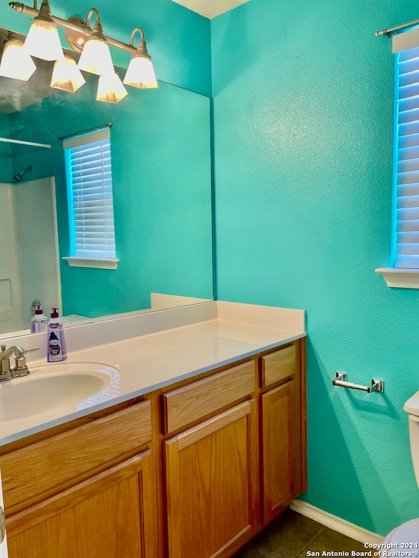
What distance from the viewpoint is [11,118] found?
145 centimetres

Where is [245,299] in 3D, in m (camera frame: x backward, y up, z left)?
(-2.11, -0.11, -0.18)

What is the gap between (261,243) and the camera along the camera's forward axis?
6.60ft

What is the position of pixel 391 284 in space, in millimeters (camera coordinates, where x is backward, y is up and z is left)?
(-1591, -20, -695)

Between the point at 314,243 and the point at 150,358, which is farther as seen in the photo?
the point at 314,243

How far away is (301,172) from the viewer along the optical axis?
1833 millimetres

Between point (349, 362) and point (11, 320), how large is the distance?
1.33m

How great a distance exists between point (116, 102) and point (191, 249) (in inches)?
30.8

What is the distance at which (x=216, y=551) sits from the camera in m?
1.51

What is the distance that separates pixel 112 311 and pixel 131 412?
680 mm

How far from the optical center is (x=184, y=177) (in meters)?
2.13

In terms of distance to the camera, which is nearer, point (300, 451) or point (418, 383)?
point (418, 383)

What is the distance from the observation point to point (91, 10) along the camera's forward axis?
4.94 ft

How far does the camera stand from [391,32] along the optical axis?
1.52m

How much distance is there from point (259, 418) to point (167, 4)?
6.28ft

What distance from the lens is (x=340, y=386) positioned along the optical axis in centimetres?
178

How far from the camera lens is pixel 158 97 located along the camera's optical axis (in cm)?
197

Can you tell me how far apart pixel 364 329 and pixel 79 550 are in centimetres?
125

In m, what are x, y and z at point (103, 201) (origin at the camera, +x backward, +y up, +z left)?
(-1.79, 0.33, 0.46)

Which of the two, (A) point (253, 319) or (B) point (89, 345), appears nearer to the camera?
(B) point (89, 345)

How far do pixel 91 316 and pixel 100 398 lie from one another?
0.64 metres
